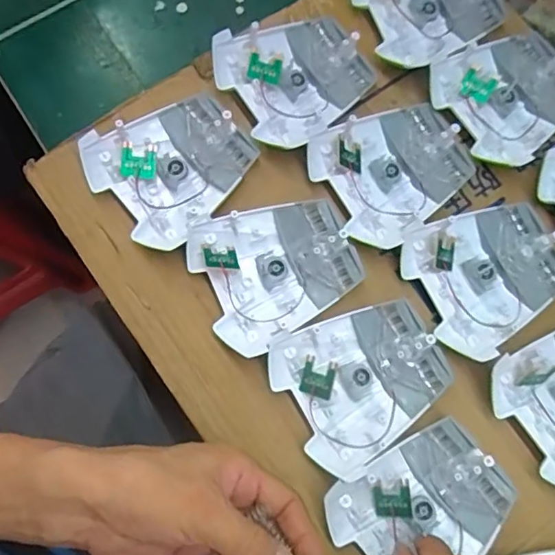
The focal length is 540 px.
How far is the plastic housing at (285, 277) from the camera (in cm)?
37.5
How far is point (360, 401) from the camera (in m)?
0.35
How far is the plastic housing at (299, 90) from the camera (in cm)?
40.6
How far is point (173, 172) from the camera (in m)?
0.38
